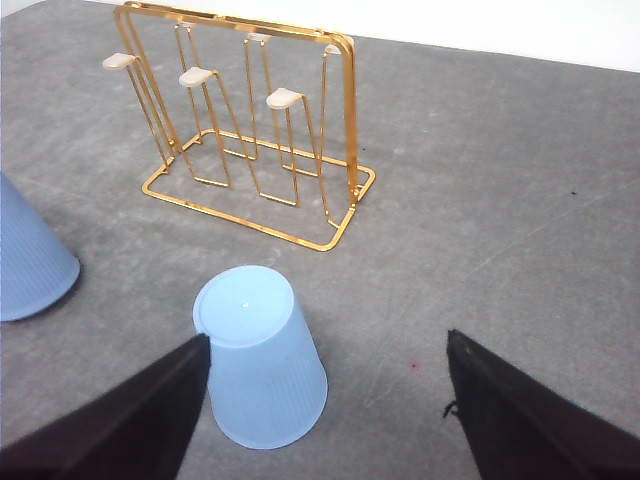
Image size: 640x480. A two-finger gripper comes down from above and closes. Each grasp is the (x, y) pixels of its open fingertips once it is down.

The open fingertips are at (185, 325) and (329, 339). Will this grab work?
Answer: Yes

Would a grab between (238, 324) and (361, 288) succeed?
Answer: No

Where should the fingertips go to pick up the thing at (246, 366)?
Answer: [[189, 370], [322, 322]]

